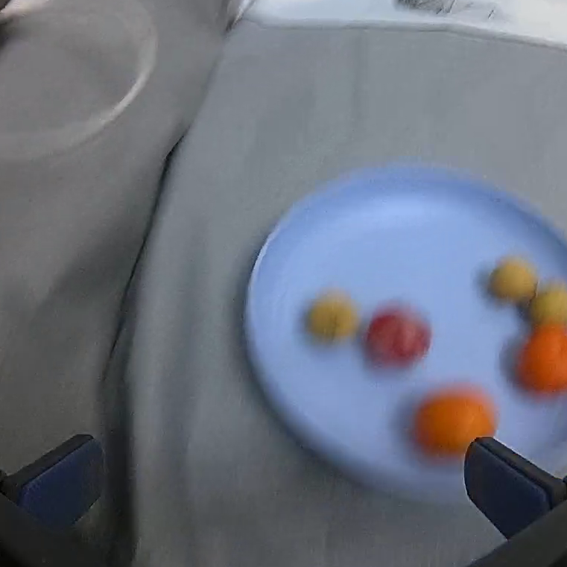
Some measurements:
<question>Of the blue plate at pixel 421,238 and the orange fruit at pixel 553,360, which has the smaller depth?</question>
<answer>The orange fruit is closest.</answer>
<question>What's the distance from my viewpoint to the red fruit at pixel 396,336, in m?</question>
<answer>Estimated at 0.264 metres.</answer>
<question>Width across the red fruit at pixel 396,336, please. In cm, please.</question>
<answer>It measures about 3.2 centimetres.</answer>
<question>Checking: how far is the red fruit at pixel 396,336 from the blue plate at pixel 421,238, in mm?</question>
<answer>About 82 millimetres, straight-line.</answer>
